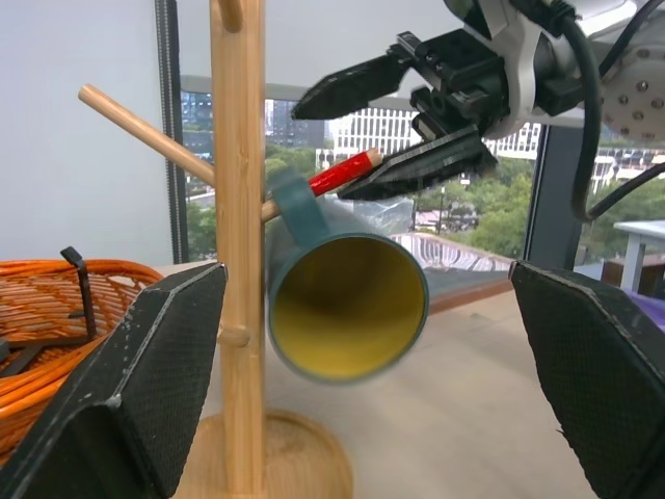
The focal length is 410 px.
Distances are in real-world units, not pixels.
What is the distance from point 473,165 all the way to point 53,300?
1.244 ft

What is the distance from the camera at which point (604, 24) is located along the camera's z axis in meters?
0.202

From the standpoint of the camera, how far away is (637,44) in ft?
0.676

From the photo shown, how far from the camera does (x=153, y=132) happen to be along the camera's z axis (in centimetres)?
18.5

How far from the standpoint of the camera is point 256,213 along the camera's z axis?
0.178 meters

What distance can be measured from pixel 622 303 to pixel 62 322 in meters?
0.425

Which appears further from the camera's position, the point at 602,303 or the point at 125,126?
the point at 125,126

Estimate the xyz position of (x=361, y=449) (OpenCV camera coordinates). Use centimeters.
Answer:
(2.0, 13.7, 28.1)

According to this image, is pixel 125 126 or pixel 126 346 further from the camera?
pixel 125 126

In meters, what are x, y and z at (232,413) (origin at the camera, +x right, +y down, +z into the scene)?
(-0.050, 0.080, 0.202)

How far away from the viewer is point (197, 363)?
0.081 meters

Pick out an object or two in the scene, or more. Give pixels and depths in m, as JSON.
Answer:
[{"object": "red-tipped peg", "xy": [343, 172], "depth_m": 0.189}]

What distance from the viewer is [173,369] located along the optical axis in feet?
0.229

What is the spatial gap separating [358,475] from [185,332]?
228 millimetres

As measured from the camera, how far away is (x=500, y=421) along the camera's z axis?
1.039 feet

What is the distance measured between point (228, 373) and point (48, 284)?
0.275 m

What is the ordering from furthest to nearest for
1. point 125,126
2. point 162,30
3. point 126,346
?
point 162,30, point 125,126, point 126,346

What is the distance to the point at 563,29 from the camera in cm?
16.8
